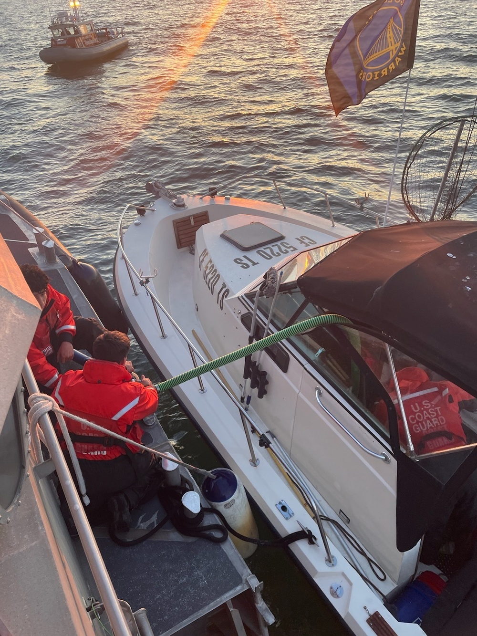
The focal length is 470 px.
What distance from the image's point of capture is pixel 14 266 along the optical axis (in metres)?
1.89

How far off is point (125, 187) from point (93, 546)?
37.6ft

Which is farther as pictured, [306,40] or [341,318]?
[306,40]

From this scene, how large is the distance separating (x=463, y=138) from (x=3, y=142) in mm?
13874

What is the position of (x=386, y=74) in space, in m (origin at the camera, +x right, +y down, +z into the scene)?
(1.52, -2.50, 4.78)

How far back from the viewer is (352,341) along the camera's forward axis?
10.6 feet

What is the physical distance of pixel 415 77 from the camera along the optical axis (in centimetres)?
1641

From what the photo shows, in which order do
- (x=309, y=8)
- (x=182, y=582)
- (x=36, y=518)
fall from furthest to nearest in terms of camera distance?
(x=309, y=8) > (x=182, y=582) > (x=36, y=518)

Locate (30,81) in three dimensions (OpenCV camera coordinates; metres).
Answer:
(-10.20, -11.57, 22.78)

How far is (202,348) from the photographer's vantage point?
213 inches

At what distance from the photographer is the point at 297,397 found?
3654 millimetres

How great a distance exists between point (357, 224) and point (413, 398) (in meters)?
7.44

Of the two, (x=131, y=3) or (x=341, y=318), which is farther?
(x=131, y=3)

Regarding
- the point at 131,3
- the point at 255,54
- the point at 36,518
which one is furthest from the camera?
the point at 131,3

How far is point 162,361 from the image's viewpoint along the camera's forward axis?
200 inches

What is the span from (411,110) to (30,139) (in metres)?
12.2

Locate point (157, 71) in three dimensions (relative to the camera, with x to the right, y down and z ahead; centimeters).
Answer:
(-388, -1182, 2230)

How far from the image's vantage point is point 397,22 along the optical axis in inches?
181

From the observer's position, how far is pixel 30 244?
648 centimetres

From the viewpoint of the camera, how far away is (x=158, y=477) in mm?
3355

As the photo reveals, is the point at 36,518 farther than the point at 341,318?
No

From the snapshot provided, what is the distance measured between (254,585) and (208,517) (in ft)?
2.00

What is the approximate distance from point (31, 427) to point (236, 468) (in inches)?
92.8
